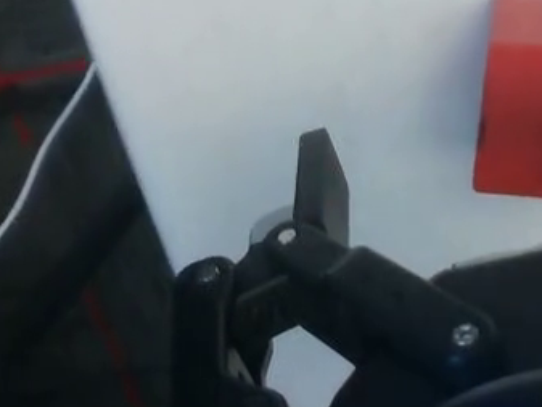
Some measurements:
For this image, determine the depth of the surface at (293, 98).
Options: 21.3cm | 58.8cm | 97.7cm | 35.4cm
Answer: 35.4cm
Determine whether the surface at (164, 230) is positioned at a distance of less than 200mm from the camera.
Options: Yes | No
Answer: No
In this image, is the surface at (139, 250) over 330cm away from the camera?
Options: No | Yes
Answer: No
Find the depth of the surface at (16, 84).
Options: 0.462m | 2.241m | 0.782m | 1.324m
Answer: 1.324m
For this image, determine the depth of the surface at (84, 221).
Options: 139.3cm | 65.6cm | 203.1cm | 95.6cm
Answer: 139.3cm
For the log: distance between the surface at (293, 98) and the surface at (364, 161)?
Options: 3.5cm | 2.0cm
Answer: 3.5cm
